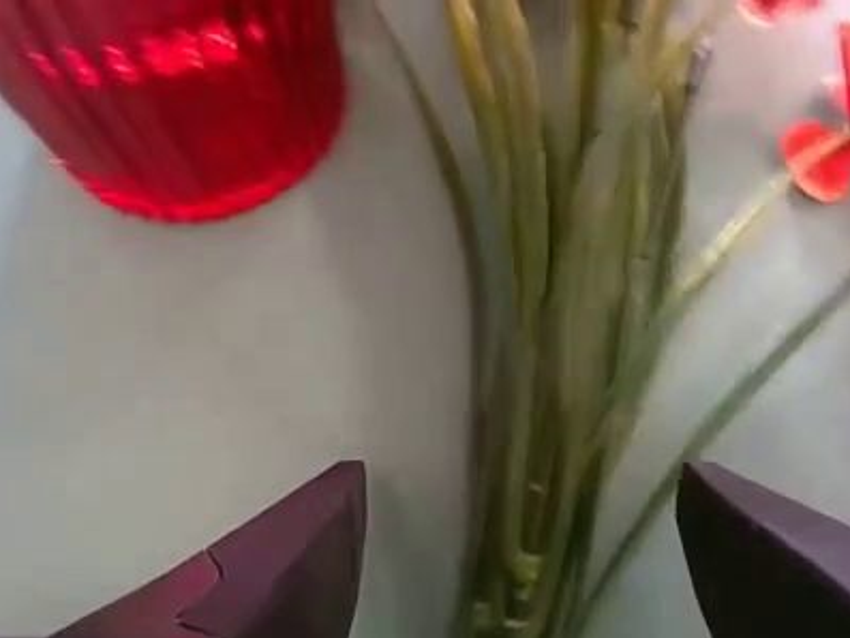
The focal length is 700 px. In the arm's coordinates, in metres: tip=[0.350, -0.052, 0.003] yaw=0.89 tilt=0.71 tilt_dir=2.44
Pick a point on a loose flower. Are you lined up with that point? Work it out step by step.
Loose flower: pixel (540, 407)
Where the gripper would land if lowered straight down: (539, 502)
Offset right in the image: about 0.000 m
Offset up in the image: about 0.016 m
Image right, in the arm's axes = (cos(yaw), sin(yaw)) = (cos(0.89), sin(0.89)) = (0.629, 0.777)
Image up, in the arm's axes = (-sin(yaw), cos(yaw)) = (-0.777, 0.629)
Move = offset right * image right + offset up * image up = 0.000 * (0.629, 0.777) + 0.016 * (-0.777, 0.629) = (-0.012, 0.010) m
Target = tip + move = (0.350, -0.052) + (-0.012, 0.010) = (0.338, -0.042) m
Length of the move = sqrt((-0.012)^2 + 0.010^2) = 0.016 m
Lined up (within 0.02 m)? 0.016 < 0.02, so yes
